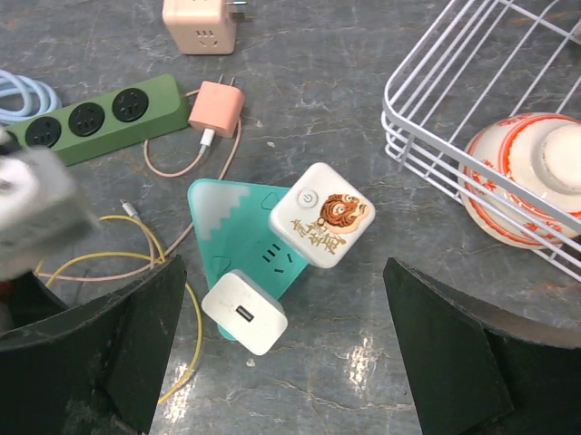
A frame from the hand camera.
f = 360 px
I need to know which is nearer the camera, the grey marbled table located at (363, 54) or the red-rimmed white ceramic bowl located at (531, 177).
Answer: red-rimmed white ceramic bowl
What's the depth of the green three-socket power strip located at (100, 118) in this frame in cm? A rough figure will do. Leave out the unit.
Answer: 34
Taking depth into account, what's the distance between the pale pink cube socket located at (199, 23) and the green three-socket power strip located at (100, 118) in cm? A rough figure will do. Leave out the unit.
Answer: 13
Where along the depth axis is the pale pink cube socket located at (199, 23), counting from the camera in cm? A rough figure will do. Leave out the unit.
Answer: 33
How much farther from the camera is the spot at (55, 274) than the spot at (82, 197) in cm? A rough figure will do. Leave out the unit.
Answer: 20
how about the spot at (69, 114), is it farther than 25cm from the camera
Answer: yes
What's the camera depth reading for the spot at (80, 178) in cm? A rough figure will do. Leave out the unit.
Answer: 36
